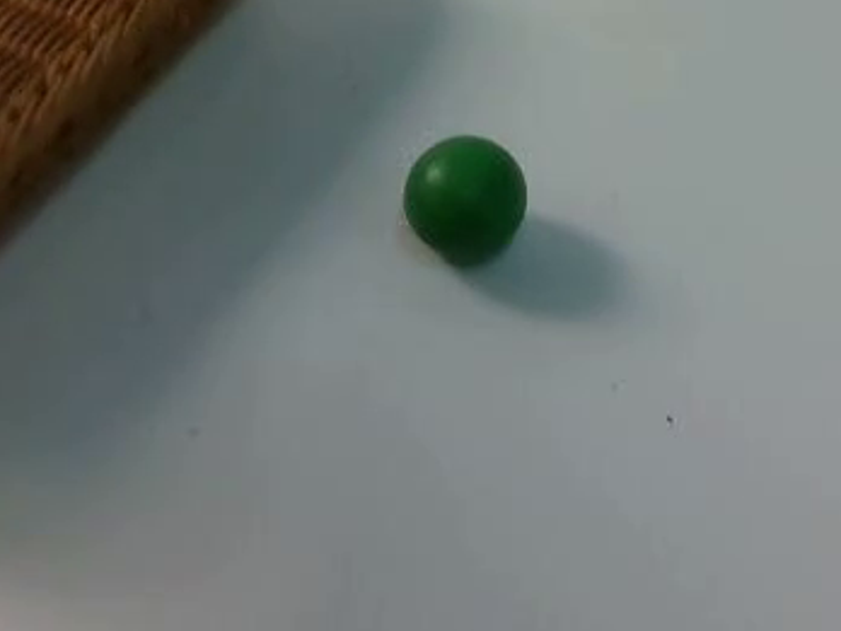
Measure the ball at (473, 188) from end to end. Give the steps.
Real size ≈ 4.4 cm
Endpoints: (426, 245), (506, 151)
Apparent size = √((506 − 426)² + (245 − 151)²) = 123 px
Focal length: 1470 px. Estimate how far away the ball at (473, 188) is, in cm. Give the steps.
Distance from the camera = focal length × real size / apparent size = 1470 × 4.4 / 123 = 52.6 cm
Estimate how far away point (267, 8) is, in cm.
63.4
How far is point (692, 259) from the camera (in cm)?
54.2
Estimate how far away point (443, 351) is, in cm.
50.8
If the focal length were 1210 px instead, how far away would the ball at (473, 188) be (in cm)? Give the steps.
Distance from the camera = focal length × real size / apparent size = 1210 × 4.4 / 123 = 43.3 cm
